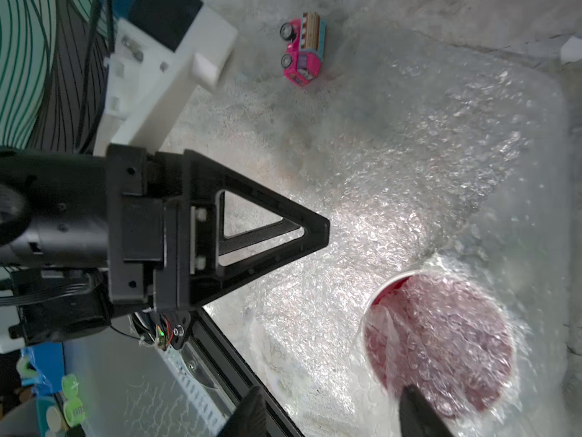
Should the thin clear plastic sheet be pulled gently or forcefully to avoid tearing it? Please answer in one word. Gently
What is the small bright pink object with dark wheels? A toy vehicle
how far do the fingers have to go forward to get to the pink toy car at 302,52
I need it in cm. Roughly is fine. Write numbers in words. twenty-four centimetres
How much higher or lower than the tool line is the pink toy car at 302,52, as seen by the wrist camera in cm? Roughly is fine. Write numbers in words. twelve centimetres up
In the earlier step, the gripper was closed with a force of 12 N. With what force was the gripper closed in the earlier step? The gripper was closed with a force of 12 N.
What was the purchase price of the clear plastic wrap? The purchase price of the plastic wrap cannot be determined from the photo.
